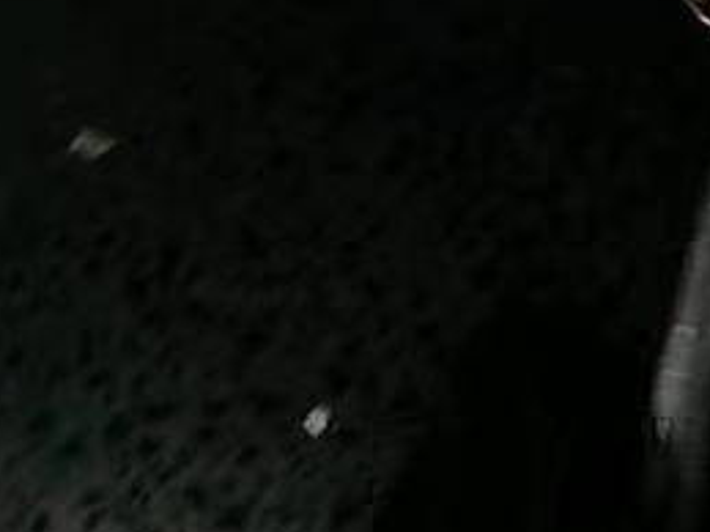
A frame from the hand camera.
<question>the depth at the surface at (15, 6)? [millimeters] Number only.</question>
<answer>146</answer>
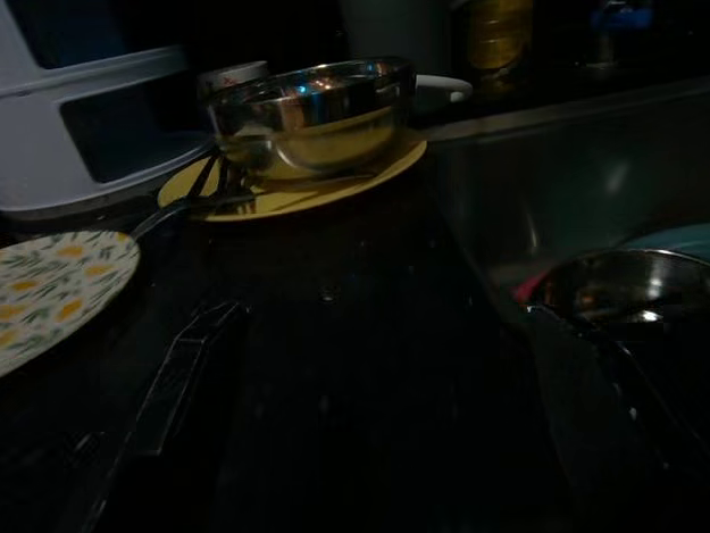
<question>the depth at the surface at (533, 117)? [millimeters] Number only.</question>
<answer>521</answer>
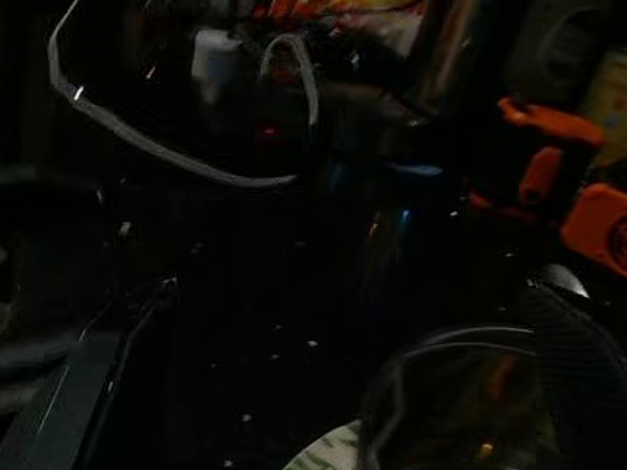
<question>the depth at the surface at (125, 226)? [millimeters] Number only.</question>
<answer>338</answer>
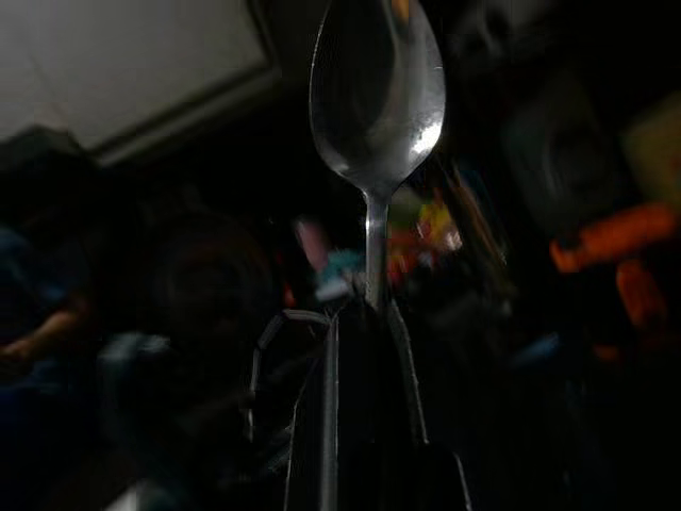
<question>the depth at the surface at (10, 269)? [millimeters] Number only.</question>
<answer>932</answer>
